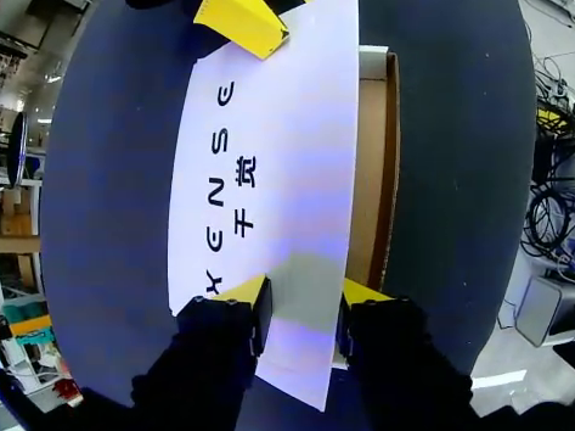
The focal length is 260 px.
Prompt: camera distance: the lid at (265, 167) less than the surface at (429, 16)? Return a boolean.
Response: true

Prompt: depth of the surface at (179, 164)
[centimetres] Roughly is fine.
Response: 17 centimetres

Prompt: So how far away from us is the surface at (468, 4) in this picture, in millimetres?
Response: 125 millimetres

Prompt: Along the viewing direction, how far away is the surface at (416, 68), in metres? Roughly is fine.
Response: 0.15 metres

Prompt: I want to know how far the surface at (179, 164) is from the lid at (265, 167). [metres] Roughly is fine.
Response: 0.09 metres

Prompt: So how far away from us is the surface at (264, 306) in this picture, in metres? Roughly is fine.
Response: 0.10 metres

